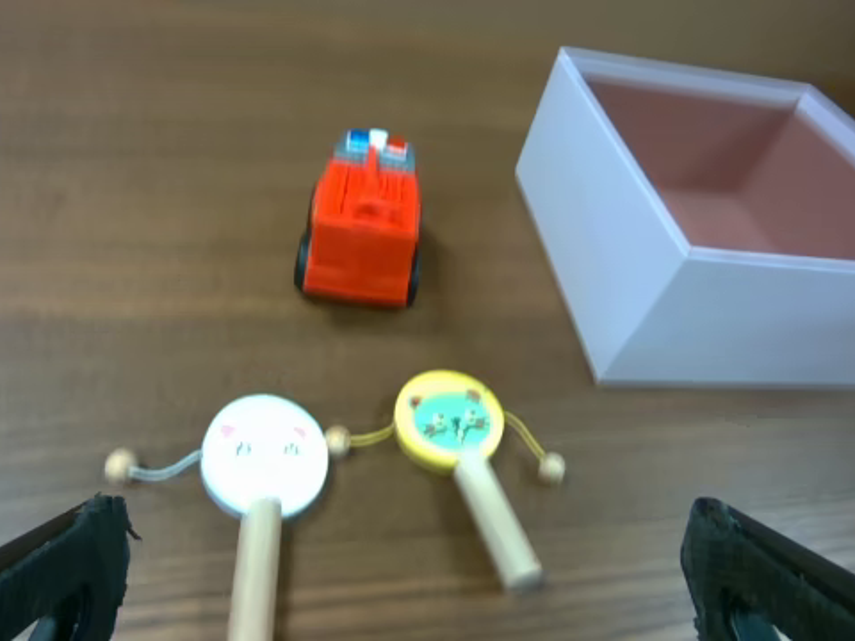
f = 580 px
the white disc L/R - Left.
the white disc depth (from camera) - 227 mm.
